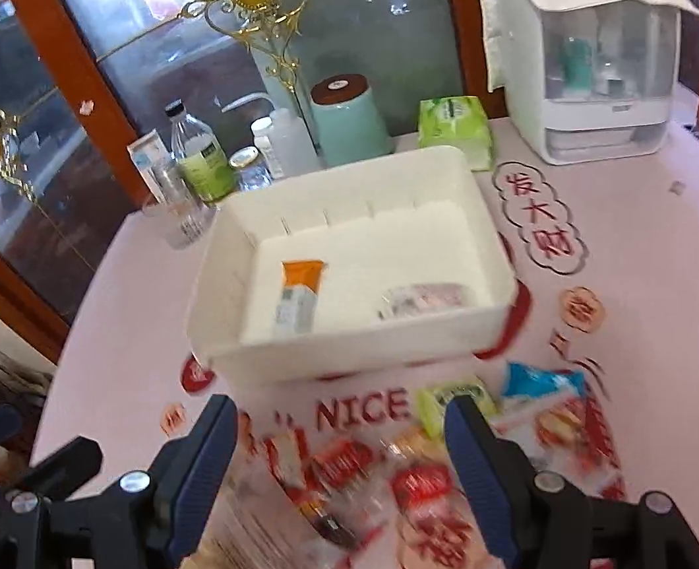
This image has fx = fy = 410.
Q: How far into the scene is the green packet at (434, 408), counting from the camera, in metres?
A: 0.318 m
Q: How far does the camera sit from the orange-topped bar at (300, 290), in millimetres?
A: 459 mm
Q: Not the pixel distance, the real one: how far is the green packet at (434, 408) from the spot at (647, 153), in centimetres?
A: 53.4 cm
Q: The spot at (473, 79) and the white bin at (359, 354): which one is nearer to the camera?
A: the white bin at (359, 354)
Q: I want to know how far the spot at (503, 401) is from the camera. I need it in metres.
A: 0.325 m
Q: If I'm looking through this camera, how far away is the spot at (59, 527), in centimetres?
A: 5.2 cm
